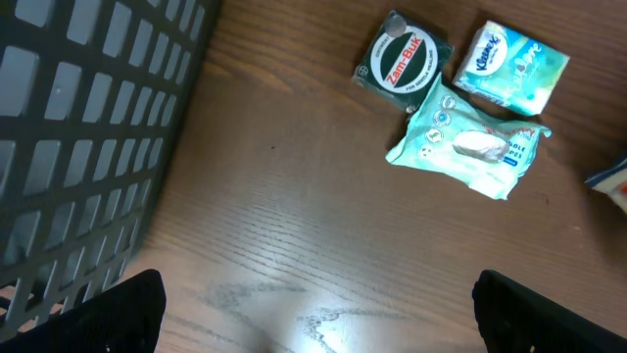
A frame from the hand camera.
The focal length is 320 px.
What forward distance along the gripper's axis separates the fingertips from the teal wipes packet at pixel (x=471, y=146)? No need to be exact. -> Approximately 18cm.
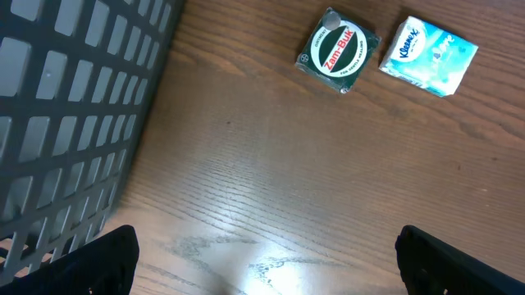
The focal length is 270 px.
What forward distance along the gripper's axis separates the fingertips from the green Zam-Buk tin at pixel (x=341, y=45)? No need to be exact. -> Approximately 21cm.
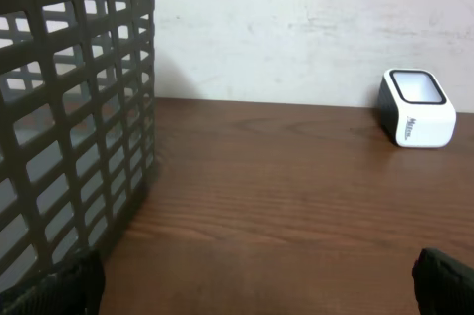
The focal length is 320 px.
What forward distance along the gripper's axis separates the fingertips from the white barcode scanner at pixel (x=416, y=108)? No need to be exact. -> Approximately 38cm.
